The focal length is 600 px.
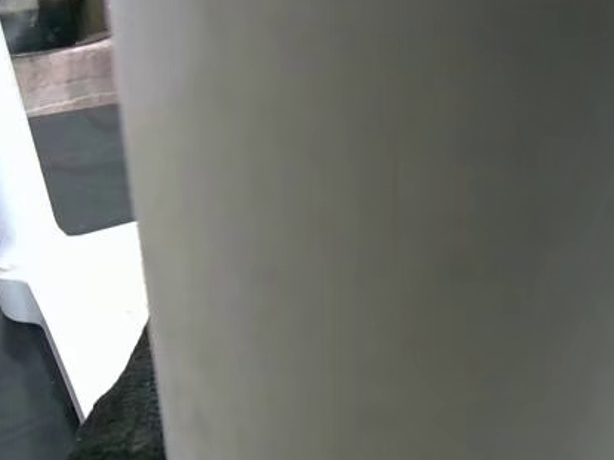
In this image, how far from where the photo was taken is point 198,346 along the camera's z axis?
0.061 metres

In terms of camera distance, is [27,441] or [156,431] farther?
[27,441]

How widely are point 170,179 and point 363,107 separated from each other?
0.021 m

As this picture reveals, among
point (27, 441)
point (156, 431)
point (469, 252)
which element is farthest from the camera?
point (27, 441)

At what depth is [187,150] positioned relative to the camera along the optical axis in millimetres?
55

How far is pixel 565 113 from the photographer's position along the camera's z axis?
0.044 meters

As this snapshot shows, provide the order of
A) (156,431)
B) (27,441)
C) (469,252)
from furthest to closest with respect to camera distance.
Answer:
(27,441), (156,431), (469,252)

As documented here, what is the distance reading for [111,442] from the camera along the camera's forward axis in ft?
0.236

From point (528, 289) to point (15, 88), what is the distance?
0.356 meters

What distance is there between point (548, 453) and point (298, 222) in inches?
1.25

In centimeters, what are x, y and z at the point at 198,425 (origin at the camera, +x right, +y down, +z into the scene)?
(-1.2, 2.1, 6.4)

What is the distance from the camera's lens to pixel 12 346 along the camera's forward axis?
378 mm

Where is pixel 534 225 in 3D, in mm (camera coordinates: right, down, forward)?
(18, 0, 47)

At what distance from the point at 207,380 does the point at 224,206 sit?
0.065 feet

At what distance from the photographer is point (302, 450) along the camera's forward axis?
60 mm

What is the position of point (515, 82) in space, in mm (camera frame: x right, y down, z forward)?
(15, -11, 44)

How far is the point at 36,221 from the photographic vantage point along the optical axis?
0.370 metres

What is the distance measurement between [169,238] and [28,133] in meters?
0.337

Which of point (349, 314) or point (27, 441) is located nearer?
point (349, 314)

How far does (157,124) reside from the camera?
0.057 metres

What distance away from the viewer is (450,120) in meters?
0.045

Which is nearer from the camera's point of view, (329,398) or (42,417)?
(329,398)
